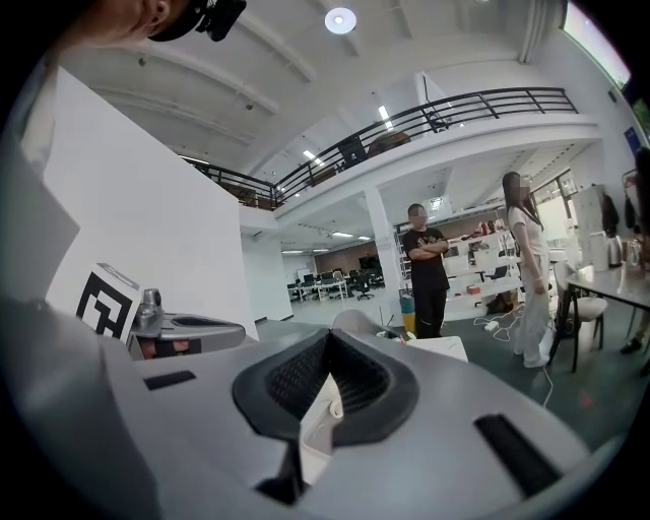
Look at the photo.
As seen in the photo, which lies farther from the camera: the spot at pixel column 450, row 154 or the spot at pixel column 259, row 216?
the spot at pixel column 259, row 216
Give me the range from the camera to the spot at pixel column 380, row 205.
2.33m
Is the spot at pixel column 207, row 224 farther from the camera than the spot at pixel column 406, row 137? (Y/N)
N
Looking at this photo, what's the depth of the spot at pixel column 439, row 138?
1.64m
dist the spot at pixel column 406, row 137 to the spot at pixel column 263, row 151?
4.24m
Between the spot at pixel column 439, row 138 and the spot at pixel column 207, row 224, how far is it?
3.08m
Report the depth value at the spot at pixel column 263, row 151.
4.20m
